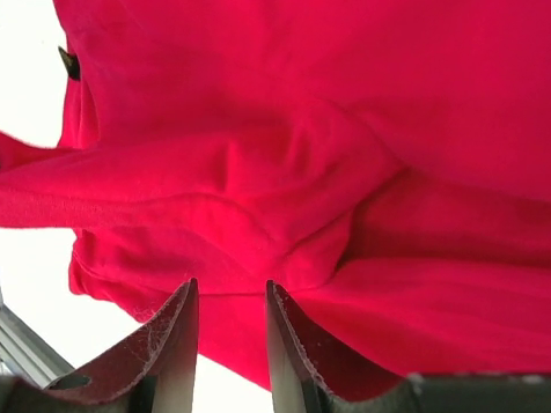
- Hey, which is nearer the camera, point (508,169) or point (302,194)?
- Looks like point (508,169).
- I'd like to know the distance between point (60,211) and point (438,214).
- About 13.7 cm apart.
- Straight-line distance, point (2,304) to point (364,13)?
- It's about 58.7 cm.
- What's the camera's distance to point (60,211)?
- Its depth is about 17.2 cm.
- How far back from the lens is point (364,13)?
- I'd estimate 14.3 cm.
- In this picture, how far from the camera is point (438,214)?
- Point (438,214) sits about 14.2 cm away.
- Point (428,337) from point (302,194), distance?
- ~6.3 cm
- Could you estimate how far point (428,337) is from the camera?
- About 14.9 cm.
